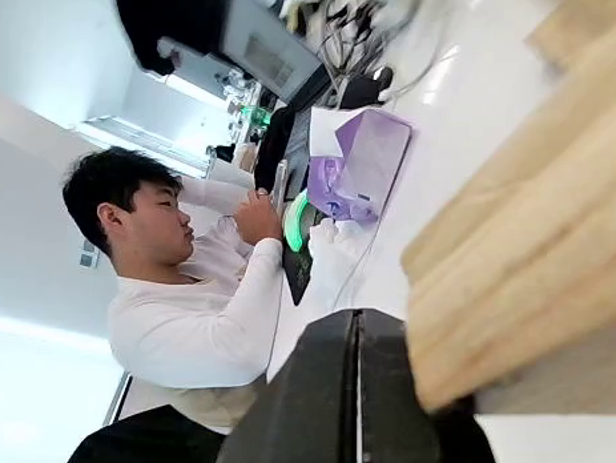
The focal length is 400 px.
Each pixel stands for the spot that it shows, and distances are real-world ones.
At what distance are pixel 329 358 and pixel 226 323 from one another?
58.9 centimetres

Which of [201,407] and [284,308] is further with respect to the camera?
[201,407]

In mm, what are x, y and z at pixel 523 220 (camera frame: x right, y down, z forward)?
(33, -2, 59)

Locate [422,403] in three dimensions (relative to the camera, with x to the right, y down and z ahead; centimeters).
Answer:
(1.8, 2.7, 5.9)

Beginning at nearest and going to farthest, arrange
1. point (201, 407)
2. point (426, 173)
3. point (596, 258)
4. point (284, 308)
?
1. point (596, 258)
2. point (426, 173)
3. point (284, 308)
4. point (201, 407)

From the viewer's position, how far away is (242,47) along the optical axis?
0.970 m

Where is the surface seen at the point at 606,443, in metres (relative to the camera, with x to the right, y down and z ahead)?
(0.116, 0.082, 0.136)

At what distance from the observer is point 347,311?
8.6 centimetres

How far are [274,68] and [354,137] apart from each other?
0.631 meters

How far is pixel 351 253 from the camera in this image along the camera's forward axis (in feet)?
1.445

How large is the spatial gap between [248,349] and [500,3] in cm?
51.8

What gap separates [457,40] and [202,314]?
524mm

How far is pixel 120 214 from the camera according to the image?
891mm

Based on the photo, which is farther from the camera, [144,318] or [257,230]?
[257,230]

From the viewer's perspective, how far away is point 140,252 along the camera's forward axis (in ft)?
2.912

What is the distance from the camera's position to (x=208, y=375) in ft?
2.140

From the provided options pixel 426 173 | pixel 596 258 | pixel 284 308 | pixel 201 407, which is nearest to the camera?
pixel 596 258

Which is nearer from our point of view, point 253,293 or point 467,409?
point 467,409

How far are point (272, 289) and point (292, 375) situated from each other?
2.074 ft

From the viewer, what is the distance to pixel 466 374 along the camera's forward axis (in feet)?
0.187

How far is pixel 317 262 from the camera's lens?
0.462 meters

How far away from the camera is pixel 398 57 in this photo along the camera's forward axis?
0.548 meters

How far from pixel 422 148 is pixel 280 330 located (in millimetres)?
370
